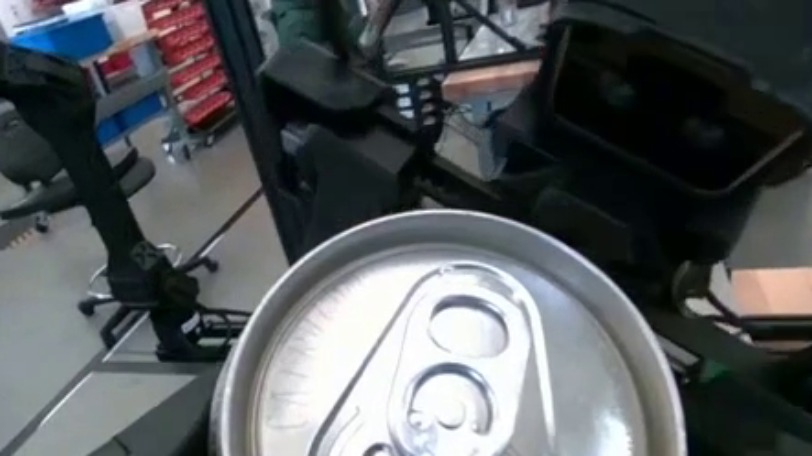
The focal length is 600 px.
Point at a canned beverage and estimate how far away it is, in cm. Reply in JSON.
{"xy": [449, 427], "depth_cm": 7.4}
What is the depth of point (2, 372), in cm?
258.8
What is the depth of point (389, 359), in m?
0.08
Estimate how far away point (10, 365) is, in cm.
263.9
